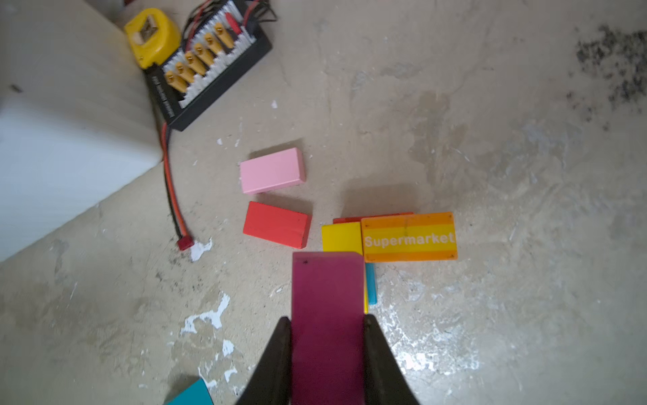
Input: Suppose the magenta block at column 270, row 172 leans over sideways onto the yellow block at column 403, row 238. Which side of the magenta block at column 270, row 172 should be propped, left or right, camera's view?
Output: right
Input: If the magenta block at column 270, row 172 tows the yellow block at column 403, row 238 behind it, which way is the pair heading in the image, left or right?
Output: left
